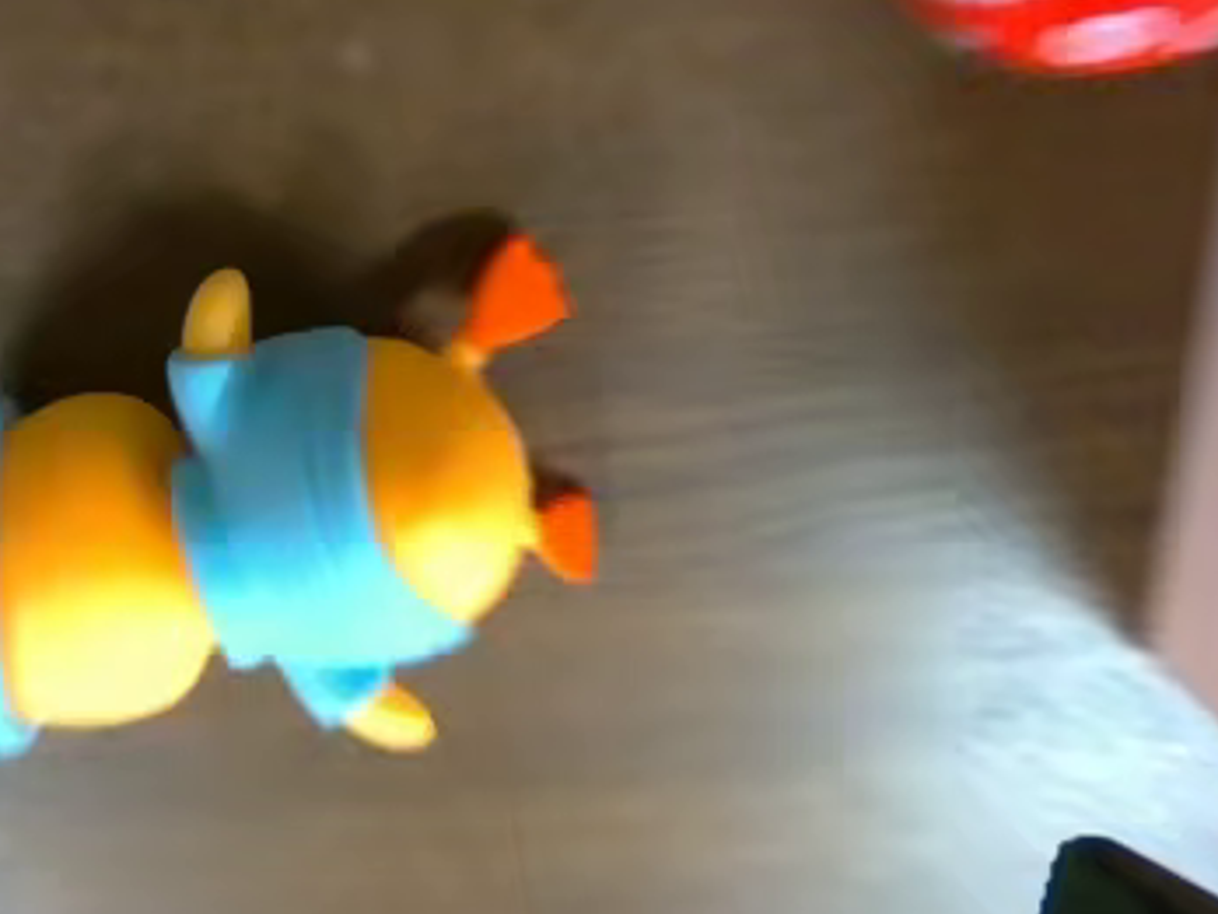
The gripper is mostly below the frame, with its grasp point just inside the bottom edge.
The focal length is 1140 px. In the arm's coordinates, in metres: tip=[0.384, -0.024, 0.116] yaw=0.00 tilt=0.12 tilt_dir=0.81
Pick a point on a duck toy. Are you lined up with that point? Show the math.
Duck toy: pixel (302, 530)
Where the gripper would land: (461, 535)
Gap right in the image ≈ -0.023 m
Gap up in the image ≈ 0.003 m
Image right, in the arm's axes = (cos(yaw), sin(yaw)) = (cos(0.00), sin(0.00)) = (1.000, 0.000)
Image up, in the arm's axes = (-sin(yaw), cos(yaw)) = (0.000, 1.000)
Move = gap right × image right + gap up × image up = -0.023 × (1.000, 0.000) + 0.003 × (0.000, 1.000) = (-0.023, 0.003) m
Target = tip + move = (0.384, -0.024) + (-0.023, 0.003) = (0.361, -0.021) m
Length of the move = √((-0.023)² + 0.003²) = 0.023 m
Lined up (within 0.02 m)? 0.023 ≥ 0.02, so no
